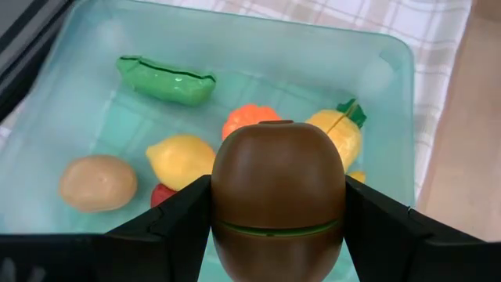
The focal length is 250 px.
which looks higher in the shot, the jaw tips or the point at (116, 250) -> The jaw tips are higher in the shot.
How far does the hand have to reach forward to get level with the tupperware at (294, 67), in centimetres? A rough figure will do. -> Along the gripper's pointing direction, the tupperware at (294, 67) lies ahead of the fingertips by 14 centimetres.
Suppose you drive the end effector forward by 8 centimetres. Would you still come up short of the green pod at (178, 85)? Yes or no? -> Yes
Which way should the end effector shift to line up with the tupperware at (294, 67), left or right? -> Relative to the gripper, the tupperware at (294, 67) is on the right.
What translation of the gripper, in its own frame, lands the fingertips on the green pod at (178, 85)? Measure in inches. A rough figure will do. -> The fingertips will meet the green pod at (178, 85) after a gripper-frame move of 3 inches left, 1 inch up and 5 inches forward.
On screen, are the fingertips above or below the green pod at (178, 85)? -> In the shot, the fingertips are below the green pod at (178, 85).
